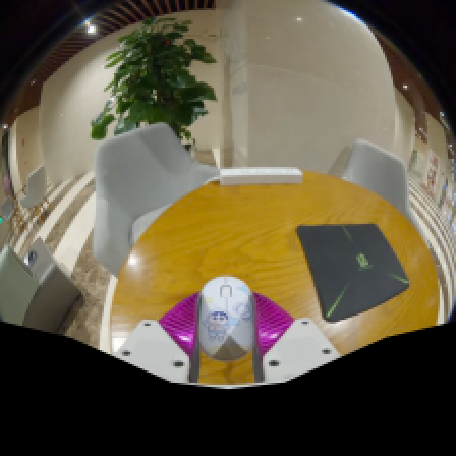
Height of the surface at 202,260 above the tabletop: 0.000 m
